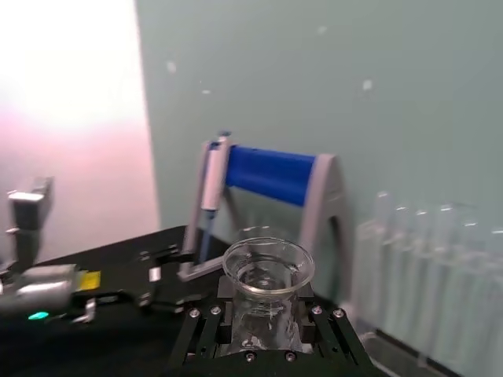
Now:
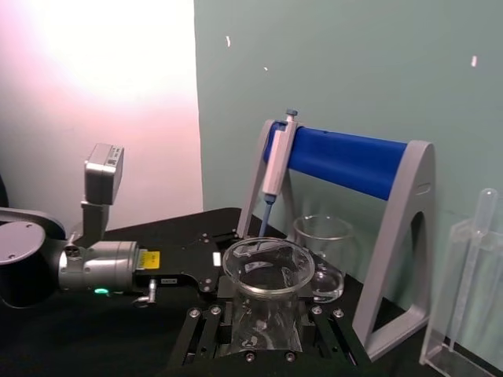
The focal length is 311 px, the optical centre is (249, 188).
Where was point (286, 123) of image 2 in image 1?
[220, 143]
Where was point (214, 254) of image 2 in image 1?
[152, 269]
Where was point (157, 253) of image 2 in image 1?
[97, 273]
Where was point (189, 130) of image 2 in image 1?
[140, 153]
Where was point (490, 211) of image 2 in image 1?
[386, 210]
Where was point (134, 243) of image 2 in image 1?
[74, 265]
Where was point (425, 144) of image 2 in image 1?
[329, 157]
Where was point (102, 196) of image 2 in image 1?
[31, 223]
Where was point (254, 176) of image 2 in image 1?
[195, 194]
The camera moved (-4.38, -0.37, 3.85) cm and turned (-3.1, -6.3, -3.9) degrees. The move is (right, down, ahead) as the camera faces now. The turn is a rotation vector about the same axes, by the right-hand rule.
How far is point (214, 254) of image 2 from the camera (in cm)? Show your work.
Same point in image 1: (152, 269)
Lens distortion: small
With the camera's turn undone = (152, 269) rotated by (3.1, 6.3, 3.9) degrees = (185, 244)
Disparity in x = 185 - 214 = -29 px
Pixels from centre = 185 - 249 = -64 px
Depth = (focal length * move right - pixels from centre * move ahead) / disparity = (311 * (-4.38) - (-64) * 3.85) / (-29) = (-1362.18 - (-246.4)) / (-29) = -1115.78 / (-29) = 38.5 cm
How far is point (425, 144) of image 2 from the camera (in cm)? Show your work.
Same point in image 1: (329, 157)
Lens distortion: small
With the camera's turn undone = (329, 157) rotated by (3.1, 6.3, 3.9) degrees = (370, 145)
Disparity in x = 370 - 425 = -55 px
Pixels from centre = 370 - 249 = 121 px
Depth = (focal length * move right - pixels from centre * move ahead) / disparity = (311 * (-4.38) - 121 * 3.85) / (-55) = (-1362.18 - 465.85) / (-55) = -1828.03 / (-55) = 33.2 cm
